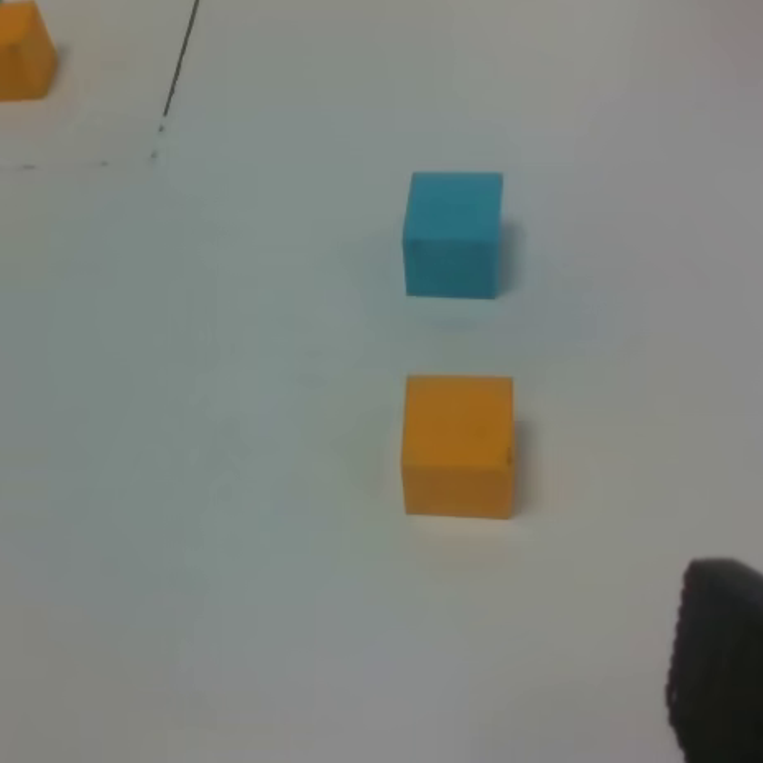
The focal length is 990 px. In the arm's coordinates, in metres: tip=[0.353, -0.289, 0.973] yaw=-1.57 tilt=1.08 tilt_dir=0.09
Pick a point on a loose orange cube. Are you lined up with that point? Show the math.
Loose orange cube: at (456, 444)
Going straight down, the gripper lands: below the picture
Gap right in the picture ≈ 0.036 m
Gap up in the picture ≈ 0.151 m
Picture right, in the arm's axes = (cos(yaw), sin(yaw)) = (cos(-1.57), sin(-1.57)) = (0.001, -1.000)
Picture up, in the arm's axes = (-sin(yaw), cos(yaw)) = (1.000, 0.001)
Move = gap right * picture right + gap up * picture up = 0.036 * (0.001, -1.000) + 0.151 * (1.000, 0.001) = (0.151, -0.036) m
Target = tip + move = (0.353, -0.289) + (0.151, -0.036) = (0.504, -0.325) m
Distance to move = sqrt(0.151^2 + (-0.036)^2) = 0.155 m
Lined up (within 0.02 m)? 0.155 >= 0.02, so no
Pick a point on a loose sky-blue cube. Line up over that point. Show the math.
Loose sky-blue cube: at (454, 235)
Going straight down, the gripper lands: below the picture
Gap right in the picture ≈ 0.048 m
Gap up in the picture ≈ 0.249 m
Picture right, in the arm's axes = (cos(yaw), sin(yaw)) = (cos(-1.57), sin(-1.57)) = (0.001, -1.000)
Picture up, in the arm's axes = (-sin(yaw), cos(yaw)) = (1.000, 0.001)
Move = gap right * picture right + gap up * picture up = 0.048 * (0.001, -1.000) + 0.249 * (1.000, 0.001) = (0.249, -0.048) m
Target = tip + move = (0.353, -0.289) + (0.249, -0.048) = (0.602, -0.337) m
Distance to move = sqrt(0.249^2 + (-0.048)^2) = 0.254 m
Already lined up (within 0.02 m)? 0.254 >= 0.02, so no
